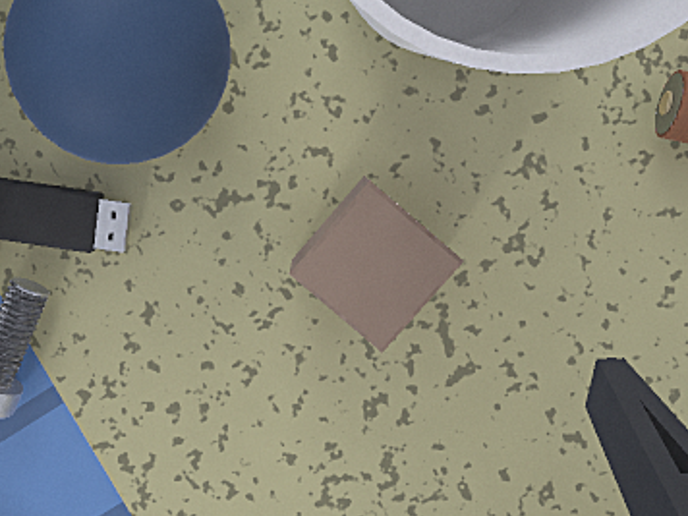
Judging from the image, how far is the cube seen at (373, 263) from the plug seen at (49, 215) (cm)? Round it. Approx. 9cm
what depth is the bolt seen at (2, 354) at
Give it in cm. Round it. Approx. 26cm
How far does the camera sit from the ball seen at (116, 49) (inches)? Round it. Approx. 8in
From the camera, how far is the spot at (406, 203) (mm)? Approx. 272mm
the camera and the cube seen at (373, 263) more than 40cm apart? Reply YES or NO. NO
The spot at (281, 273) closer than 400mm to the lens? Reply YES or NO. YES
